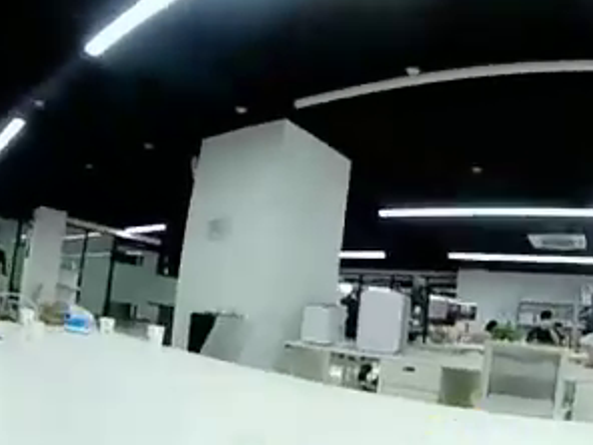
Comparing the spot at pixel (x=573, y=243) and the spot at pixel (x=421, y=19), the more distant object is the spot at pixel (x=573, y=243).
In this image, the spot at pixel (x=317, y=173) is behind the spot at pixel (x=17, y=413) by roughly 3.3 m.
The camera sees the spot at pixel (x=397, y=39) at a depth of 2.4 m.
Seen from the camera, the spot at pixel (x=239, y=325) lies at a depth of 2.3 m.
The range from the camera to the spot at pixel (x=87, y=237) is 5.2 m.
A string stretched from the spot at pixel (x=87, y=237) to the spot at pixel (x=239, y=325) would measure 3.9 m.
The spot at pixel (x=17, y=413) and the spot at pixel (x=397, y=39) are 2.6 m apart.
